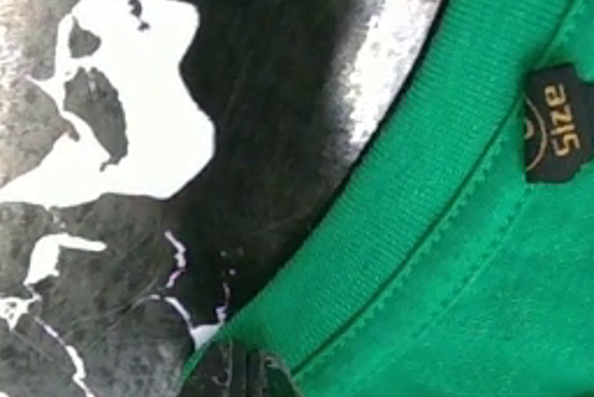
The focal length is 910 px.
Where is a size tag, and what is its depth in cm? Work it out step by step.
Location: (571, 117)
Opposite edges: (574, 70), (574, 175)
Size in pixels = 175 - 70 = 105 px
True size ≈ 1.5 cm
Distance = focal length * true size / size in pixels = 910 * 1.5 / 105 = 13.0 cm
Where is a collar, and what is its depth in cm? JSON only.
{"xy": [428, 170], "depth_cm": 13.4}
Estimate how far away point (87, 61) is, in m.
0.128
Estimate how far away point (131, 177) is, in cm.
13.6
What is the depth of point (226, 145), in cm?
13.4
